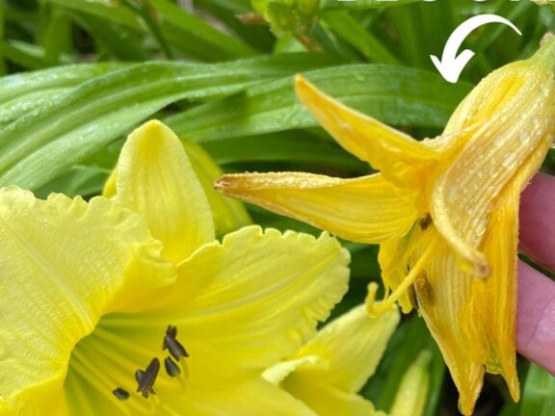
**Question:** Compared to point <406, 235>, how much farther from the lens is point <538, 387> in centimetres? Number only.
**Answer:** 7.6

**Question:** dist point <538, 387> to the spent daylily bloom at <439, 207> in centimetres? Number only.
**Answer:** 11.0

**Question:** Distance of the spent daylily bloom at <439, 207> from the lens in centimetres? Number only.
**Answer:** 26.8

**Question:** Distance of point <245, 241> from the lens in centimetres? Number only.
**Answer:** 29.1

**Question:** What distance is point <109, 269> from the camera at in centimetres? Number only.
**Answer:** 27.8

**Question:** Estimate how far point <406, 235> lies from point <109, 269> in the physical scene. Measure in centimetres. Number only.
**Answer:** 6.7

